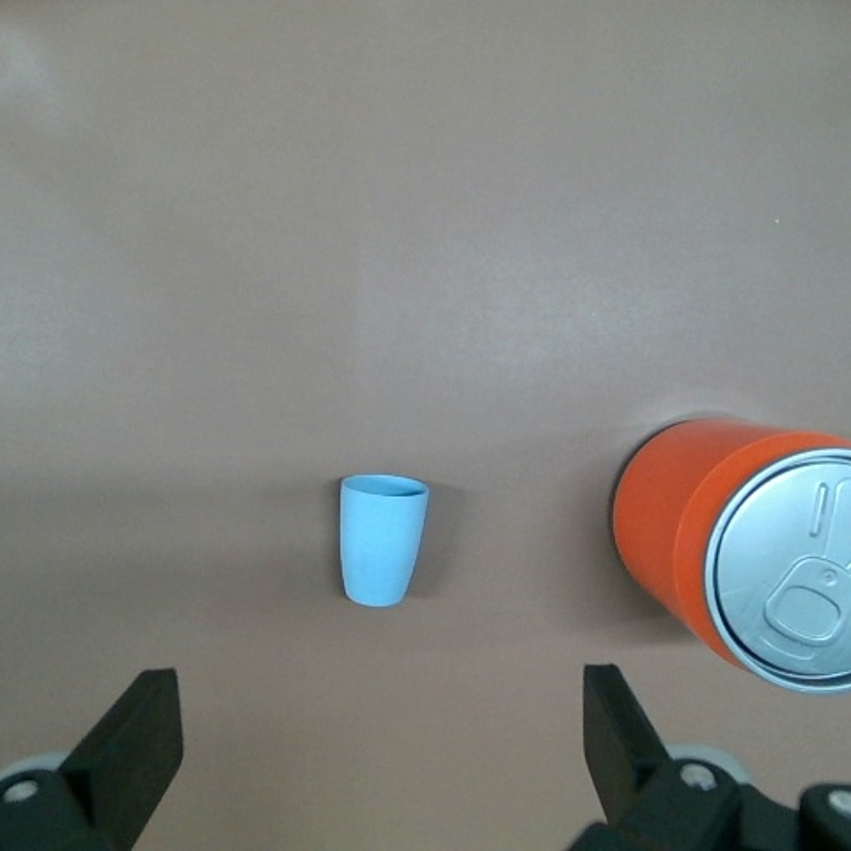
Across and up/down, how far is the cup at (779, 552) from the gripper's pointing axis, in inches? 9.6 in right; 2.1 in down.
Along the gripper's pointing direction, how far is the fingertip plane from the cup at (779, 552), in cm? 27.6 cm.
